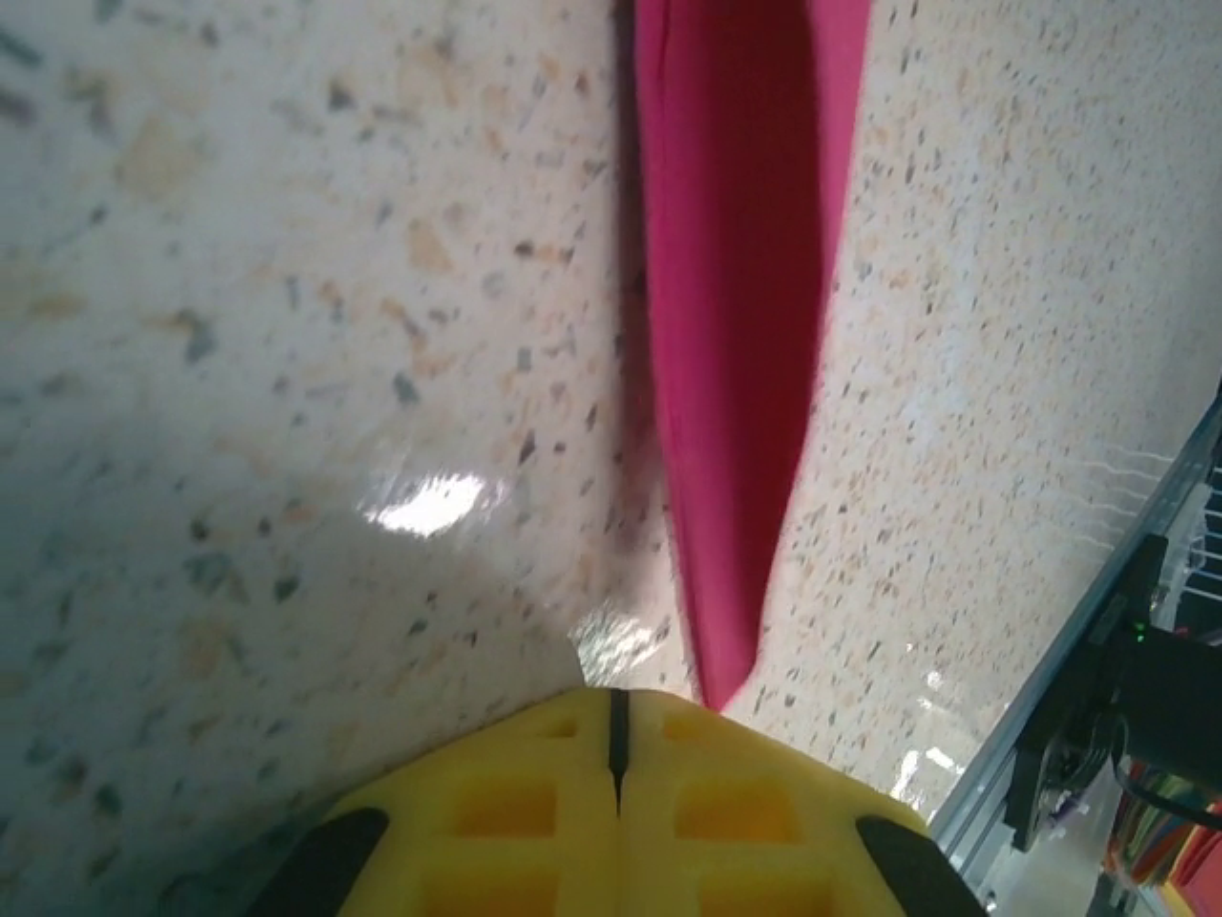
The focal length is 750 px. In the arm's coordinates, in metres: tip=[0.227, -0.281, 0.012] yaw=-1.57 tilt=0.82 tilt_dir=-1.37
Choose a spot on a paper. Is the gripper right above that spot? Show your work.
Paper: at (736, 344)
Where the gripper would land: (600, 717)
Offset right in the picture ~ 0.016 m
Offset up in the picture ~ 0.047 m
Picture right, in the arm's axes = (cos(yaw), sin(yaw)) = (cos(-1.57), sin(-1.57)) = (0.001, -1.000)
Picture up, in the arm's axes = (-sin(yaw), cos(yaw)) = (1.000, 0.001)
Move = offset right * picture right + offset up * picture up = 0.016 * (0.001, -1.000) + 0.047 * (1.000, 0.001) = (0.047, -0.016) m
Target = tip + move = (0.227, -0.281) + (0.047, -0.016) = (0.274, -0.297) m
Distance to move = sqrt(0.047**2 + (-0.016)**2) = 0.050 m
Lined up (within 0.02 m)? 0.050 >= 0.02, so no
